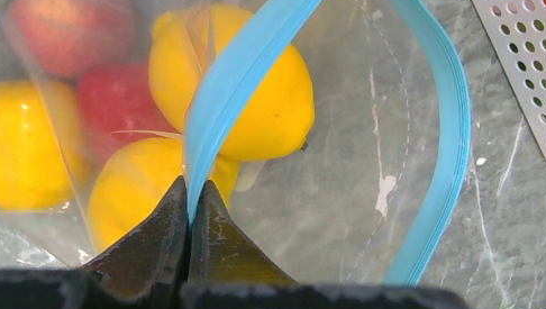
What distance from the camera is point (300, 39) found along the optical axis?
34.5 centimetres

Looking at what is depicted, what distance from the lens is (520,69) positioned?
37.4 cm

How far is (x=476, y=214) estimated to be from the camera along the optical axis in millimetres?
404

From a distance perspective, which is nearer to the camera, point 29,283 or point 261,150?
point 29,283

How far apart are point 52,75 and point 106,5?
0.165ft

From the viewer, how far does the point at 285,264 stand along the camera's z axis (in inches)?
14.41

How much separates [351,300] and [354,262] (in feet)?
1.174

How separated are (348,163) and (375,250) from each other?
7.1 cm

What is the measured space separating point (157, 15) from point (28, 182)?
0.140 m

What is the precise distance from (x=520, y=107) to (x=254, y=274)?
0.380m

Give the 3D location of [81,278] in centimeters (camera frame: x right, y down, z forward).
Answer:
(-1.4, 0.9, 3.5)

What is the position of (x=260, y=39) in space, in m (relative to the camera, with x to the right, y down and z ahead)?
(-0.003, -0.027, 0.114)

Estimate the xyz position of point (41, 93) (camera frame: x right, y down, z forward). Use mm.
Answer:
(-125, -32, 246)

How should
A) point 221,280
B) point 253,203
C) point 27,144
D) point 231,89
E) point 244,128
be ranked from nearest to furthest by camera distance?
point 221,280 < point 231,89 < point 244,128 < point 27,144 < point 253,203

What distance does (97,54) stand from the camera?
0.260 metres

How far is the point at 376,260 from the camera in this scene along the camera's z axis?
15.17 inches

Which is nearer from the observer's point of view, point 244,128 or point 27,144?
point 244,128

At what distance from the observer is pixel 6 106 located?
9.42 inches

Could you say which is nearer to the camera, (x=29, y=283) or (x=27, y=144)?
(x=29, y=283)

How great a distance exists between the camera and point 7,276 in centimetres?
3.3

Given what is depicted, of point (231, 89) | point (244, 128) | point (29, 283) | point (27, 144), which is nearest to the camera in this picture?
point (29, 283)

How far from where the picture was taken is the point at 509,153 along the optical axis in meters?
0.404

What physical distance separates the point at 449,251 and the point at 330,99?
15.7cm
